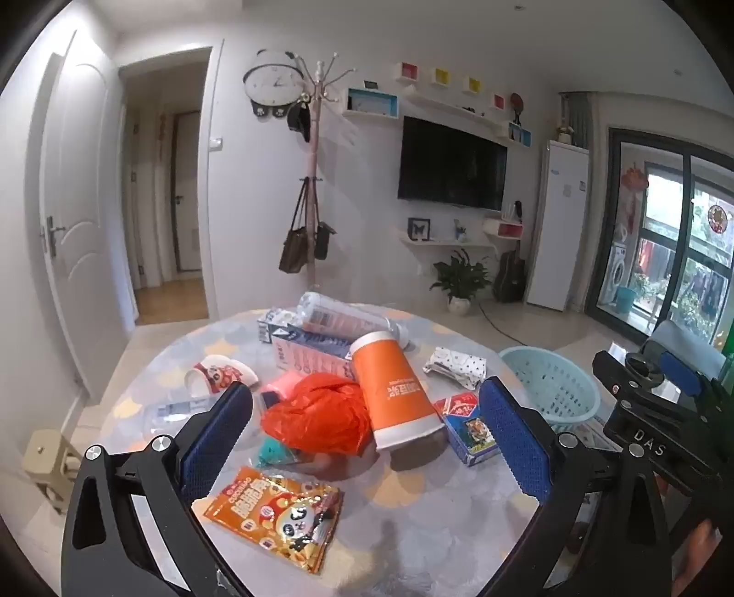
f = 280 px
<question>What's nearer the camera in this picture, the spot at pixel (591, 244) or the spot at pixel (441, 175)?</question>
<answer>spot at pixel (441, 175)</answer>
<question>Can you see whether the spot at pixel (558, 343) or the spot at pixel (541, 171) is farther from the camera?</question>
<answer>spot at pixel (541, 171)</answer>
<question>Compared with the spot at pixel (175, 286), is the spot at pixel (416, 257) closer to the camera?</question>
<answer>yes</answer>
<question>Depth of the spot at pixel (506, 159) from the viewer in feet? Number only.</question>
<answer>6.8</answer>
